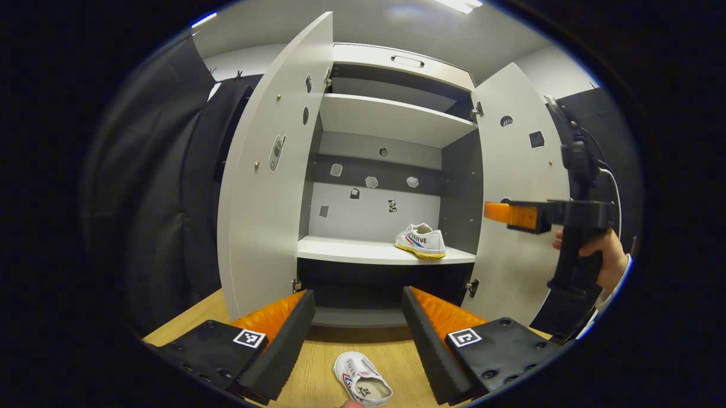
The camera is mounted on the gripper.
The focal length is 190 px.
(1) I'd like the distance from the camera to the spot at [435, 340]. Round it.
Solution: Maybe 0.07 meters.
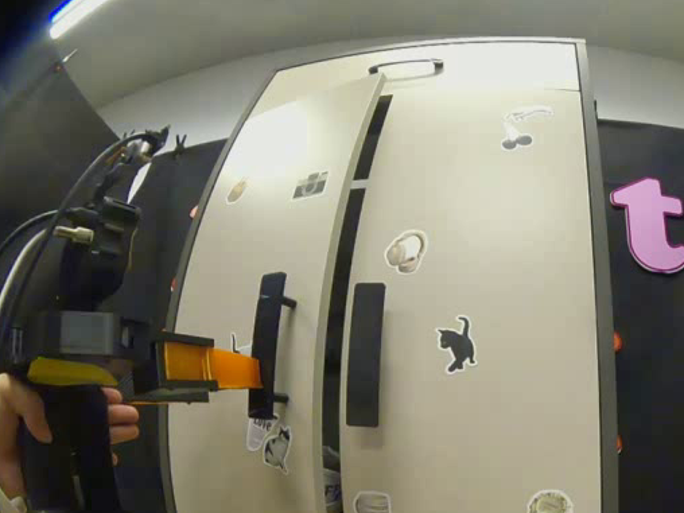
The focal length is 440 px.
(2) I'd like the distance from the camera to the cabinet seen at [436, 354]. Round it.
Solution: Maybe 0.40 meters.
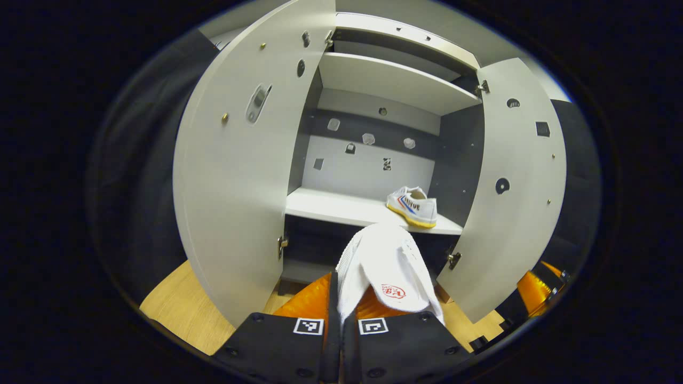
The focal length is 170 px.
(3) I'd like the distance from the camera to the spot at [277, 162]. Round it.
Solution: Maybe 0.26 meters.
